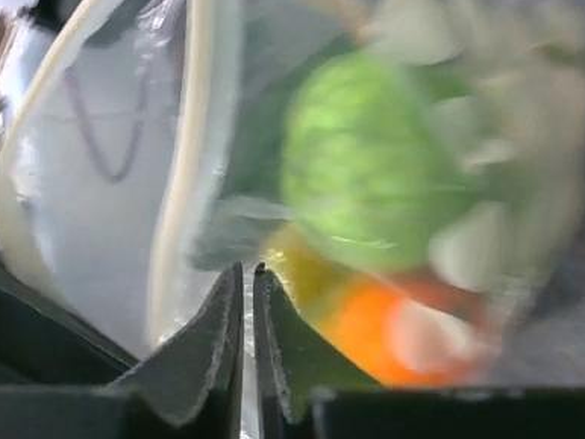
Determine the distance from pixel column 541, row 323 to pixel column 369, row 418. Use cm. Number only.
30.5
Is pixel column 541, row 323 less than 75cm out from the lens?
yes
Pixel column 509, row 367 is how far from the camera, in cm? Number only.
32.2
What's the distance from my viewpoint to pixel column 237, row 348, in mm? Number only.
95
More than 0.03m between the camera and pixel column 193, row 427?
yes
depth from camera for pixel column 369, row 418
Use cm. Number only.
3.3
